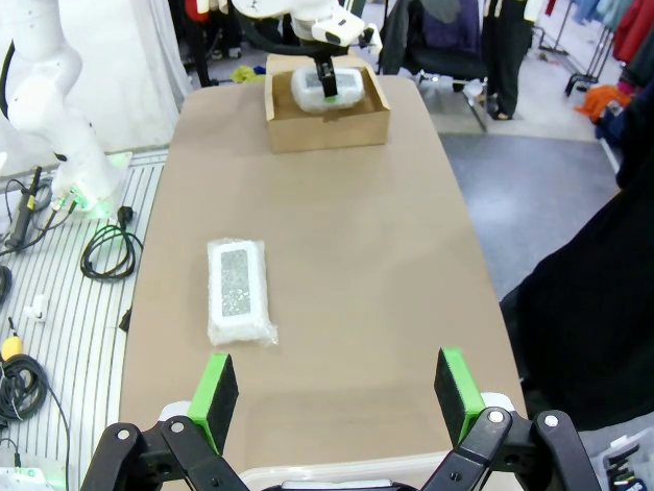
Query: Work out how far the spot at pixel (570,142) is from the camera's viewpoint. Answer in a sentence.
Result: The camera sees the spot at pixel (570,142) at a depth of 2.3 m.
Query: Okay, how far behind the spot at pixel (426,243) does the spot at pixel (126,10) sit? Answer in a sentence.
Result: Along the viewing axis, the spot at pixel (126,10) lies beyond the spot at pixel (426,243) by 0.7 m.
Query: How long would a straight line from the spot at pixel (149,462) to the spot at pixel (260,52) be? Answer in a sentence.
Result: Measured in 3D, the distance from the spot at pixel (149,462) to the spot at pixel (260,52) is 3.1 m.
